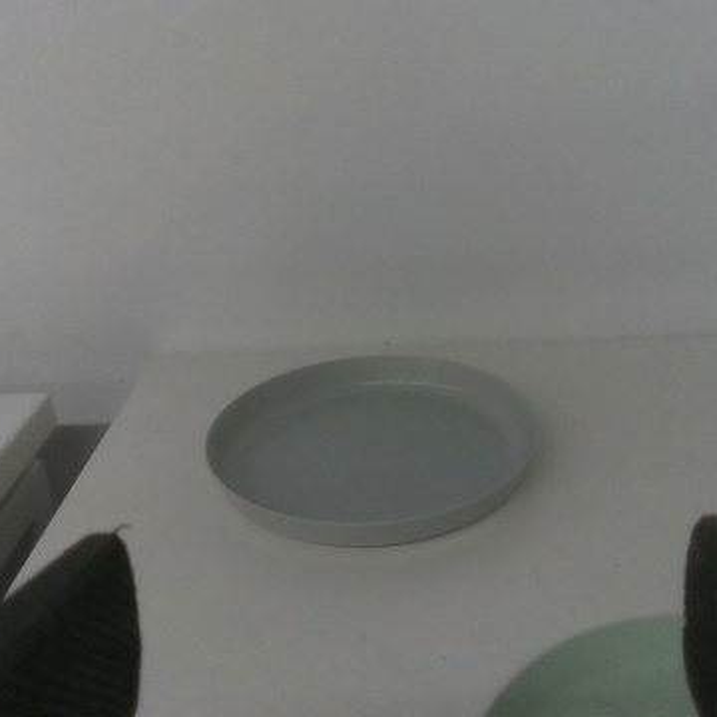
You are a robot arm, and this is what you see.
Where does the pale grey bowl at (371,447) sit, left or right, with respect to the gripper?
left
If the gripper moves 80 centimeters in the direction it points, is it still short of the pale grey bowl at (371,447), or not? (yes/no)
no
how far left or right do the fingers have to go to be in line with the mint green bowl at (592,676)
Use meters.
right: 0.078 meters
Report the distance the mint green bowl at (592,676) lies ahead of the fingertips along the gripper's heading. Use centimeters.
18.4 centimeters
